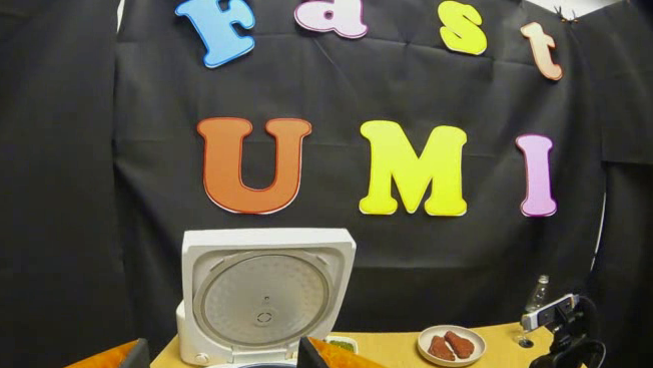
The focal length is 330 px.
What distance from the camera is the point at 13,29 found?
374 millimetres

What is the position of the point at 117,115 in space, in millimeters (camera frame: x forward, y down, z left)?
(759, -240, 584)

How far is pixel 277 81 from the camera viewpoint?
854mm

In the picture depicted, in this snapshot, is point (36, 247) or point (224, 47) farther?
point (224, 47)

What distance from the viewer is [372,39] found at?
2.886 feet

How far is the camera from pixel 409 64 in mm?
896

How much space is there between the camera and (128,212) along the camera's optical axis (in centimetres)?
77.8

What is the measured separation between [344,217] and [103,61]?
85.4cm

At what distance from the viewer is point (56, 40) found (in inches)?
20.14

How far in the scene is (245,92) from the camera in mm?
843

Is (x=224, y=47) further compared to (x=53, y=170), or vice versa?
(x=224, y=47)

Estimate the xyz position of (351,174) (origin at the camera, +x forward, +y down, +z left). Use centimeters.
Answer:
(88.2, -2.8, -6.9)

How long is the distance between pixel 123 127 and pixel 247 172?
0.396 meters

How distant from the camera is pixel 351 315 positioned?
0.856 meters

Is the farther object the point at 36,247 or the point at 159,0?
the point at 159,0

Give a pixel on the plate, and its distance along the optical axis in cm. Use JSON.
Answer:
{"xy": [449, 345], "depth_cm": 68.6}

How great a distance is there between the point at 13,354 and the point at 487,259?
1.349m

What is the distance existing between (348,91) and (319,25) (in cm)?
24.7
